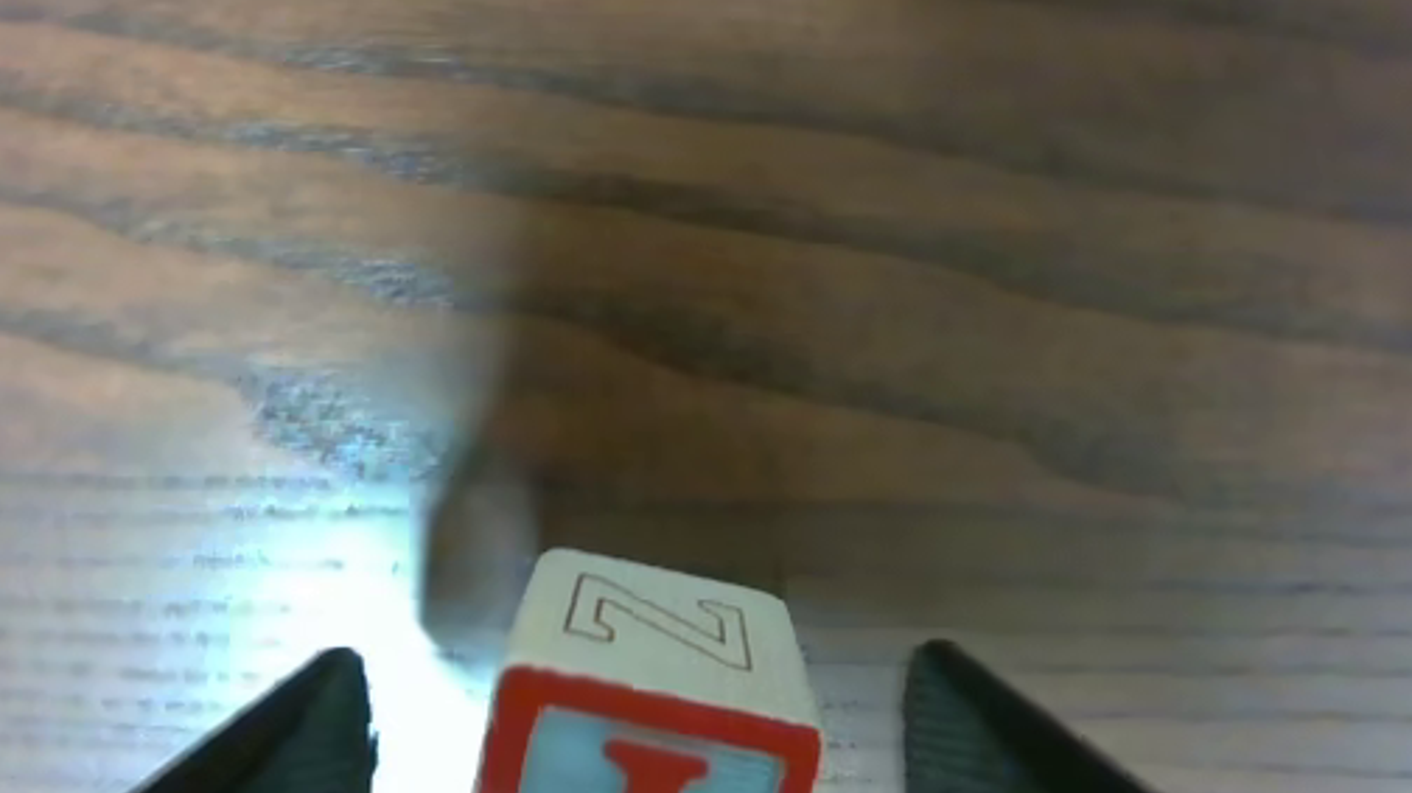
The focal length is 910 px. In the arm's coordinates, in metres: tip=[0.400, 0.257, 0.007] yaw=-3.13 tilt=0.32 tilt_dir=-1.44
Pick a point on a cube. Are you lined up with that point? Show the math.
Cube: at (648, 763)
Where the gripper would land: (622, 715)
Offset right in the image ~ 0.003 m
Offset up in the image ~ 0.003 m
Image right, in the arm's axes = (cos(yaw), sin(yaw)) = (cos(-3.13), sin(-3.13)) = (-1.000, -0.012)
Image up, in the arm's axes = (-sin(yaw), cos(yaw)) = (0.012, -1.000)
Move = offset right * image right + offset up * image up = 0.003 * (-1.000, -0.012) + 0.003 * (0.012, -1.000) = (-0.003, -0.003) m
New position = tip + move = (0.400, 0.257) + (-0.003, -0.003) = (0.397, 0.254) m
Distance to move = sqrt((-0.003)**2 + (-0.003)**2) = 0.004 m
Lined up (within 0.02 m)? 0.004 < 0.02, so yes
